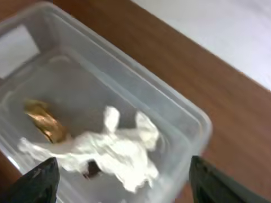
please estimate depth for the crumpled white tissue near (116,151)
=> around 26.7 cm
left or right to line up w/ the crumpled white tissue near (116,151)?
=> left
